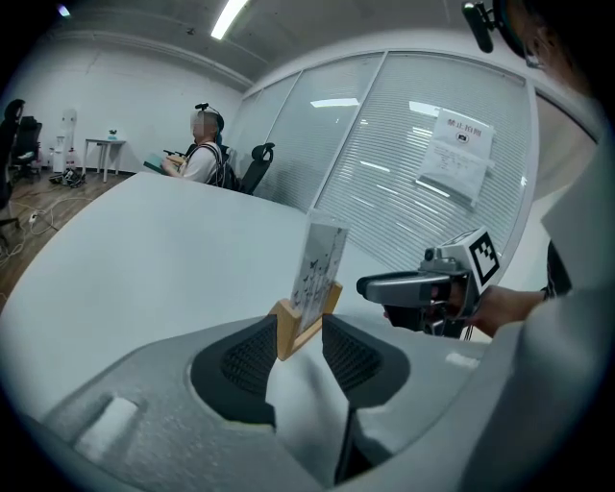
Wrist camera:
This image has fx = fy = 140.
Any idea how far the seated person at 204,153 is from point 284,316 in cm? No need to be exact. Tell me briefly.
Around 113 cm.
How far back from the lens is the seated person at 204,153 in cm? No need to be exact. Tell me briefly.
Looks like 76 cm.
What's the camera depth reading for point 233,314 in cm? No need to be exact. Tell me briefly.
Maybe 16 cm.
Give the 3D distance separating point 376,260 and point 314,154. Report lengths in cm. No need to be exact. Tell me briefly.
It's about 95 cm.
